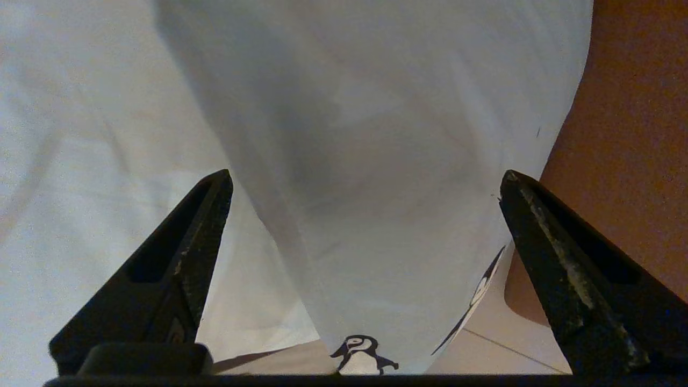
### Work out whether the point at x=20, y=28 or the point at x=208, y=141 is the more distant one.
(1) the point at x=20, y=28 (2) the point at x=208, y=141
(2)

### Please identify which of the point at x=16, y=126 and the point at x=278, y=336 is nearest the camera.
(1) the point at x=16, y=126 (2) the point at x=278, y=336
(1)

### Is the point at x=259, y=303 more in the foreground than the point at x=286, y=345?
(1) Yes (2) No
(1)

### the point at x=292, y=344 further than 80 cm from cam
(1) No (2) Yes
(1)

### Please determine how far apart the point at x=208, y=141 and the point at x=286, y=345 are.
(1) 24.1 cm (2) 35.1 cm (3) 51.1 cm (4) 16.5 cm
(1)

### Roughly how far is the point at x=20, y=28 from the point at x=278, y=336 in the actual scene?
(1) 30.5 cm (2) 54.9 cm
(1)

